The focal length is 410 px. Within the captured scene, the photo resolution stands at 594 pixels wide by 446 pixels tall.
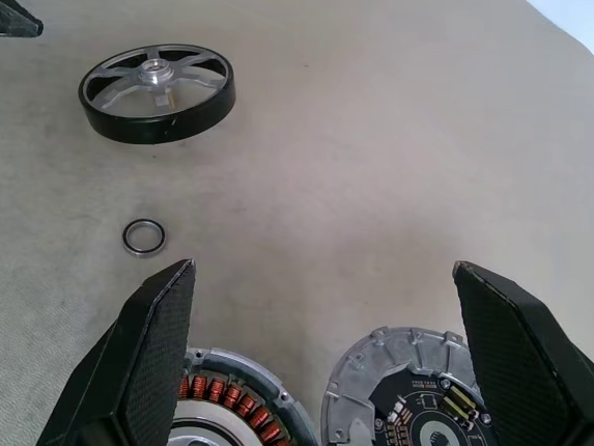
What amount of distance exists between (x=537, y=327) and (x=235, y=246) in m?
0.144

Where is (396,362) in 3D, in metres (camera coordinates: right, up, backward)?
(0.039, -0.054, -0.162)

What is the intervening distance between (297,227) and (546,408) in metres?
0.157

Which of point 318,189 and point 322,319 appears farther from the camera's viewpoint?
point 318,189

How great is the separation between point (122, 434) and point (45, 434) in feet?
0.035

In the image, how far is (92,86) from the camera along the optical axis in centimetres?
21.5

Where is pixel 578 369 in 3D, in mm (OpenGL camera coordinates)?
(46, -24, -69)

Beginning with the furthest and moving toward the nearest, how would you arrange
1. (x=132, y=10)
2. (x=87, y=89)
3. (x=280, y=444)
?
(x=132, y=10) → (x=87, y=89) → (x=280, y=444)

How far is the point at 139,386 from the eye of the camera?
0.067 m

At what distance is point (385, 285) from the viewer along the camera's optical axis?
0.212 m

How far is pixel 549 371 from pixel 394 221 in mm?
175

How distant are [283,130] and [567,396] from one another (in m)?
0.221

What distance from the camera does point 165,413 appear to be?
0.080 metres

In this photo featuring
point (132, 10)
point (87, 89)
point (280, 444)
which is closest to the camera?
point (280, 444)

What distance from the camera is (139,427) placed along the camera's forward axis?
0.067 m

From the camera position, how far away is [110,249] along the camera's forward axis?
180 millimetres

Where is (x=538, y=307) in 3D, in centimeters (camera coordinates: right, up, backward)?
(4.7, -1.7, -8.2)

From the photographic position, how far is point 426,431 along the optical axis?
14.7 cm

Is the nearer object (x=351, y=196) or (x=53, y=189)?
(x=53, y=189)

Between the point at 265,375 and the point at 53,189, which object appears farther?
the point at 53,189

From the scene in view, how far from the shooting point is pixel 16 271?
16.2 cm

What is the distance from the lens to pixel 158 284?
89 millimetres

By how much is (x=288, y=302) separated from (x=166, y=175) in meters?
0.093
